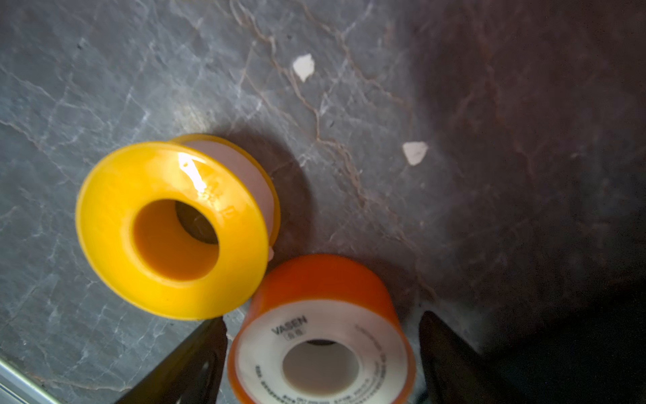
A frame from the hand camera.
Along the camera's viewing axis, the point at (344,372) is 98 mm out.
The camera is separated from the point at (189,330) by 115 mm.
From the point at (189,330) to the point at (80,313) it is 53 mm.
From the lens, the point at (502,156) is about 84 mm away.
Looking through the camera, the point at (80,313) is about 112 mm away.
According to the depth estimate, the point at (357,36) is 73 mm from the camera.
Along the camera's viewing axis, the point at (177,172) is 64 mm out.
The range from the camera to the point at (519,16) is 70 mm.
